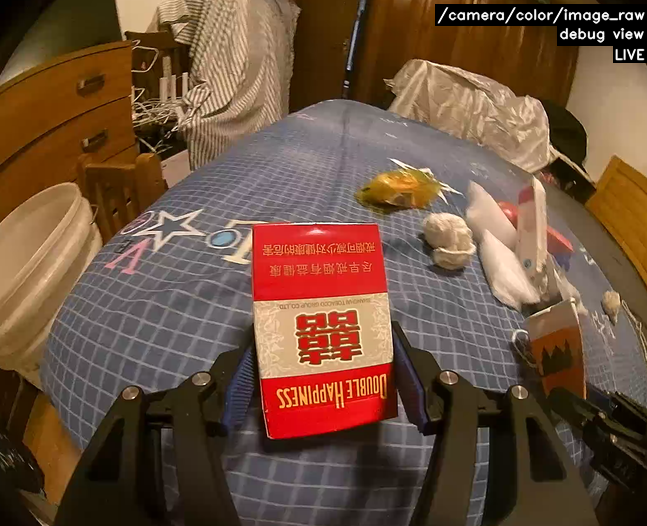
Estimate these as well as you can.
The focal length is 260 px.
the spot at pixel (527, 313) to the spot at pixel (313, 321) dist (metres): 0.232
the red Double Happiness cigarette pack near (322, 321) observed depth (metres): 0.095
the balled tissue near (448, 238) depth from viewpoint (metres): 0.220
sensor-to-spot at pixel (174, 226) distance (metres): 0.197
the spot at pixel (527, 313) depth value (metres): 0.192
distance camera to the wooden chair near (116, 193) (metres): 0.304
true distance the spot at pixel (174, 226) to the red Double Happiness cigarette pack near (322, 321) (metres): 0.175
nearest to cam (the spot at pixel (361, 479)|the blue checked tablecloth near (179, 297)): spot at pixel (361, 479)
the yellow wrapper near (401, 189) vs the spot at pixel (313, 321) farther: yellow wrapper near (401, 189)
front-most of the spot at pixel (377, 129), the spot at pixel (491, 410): spot at pixel (491, 410)
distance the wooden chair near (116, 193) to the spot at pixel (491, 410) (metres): 0.494
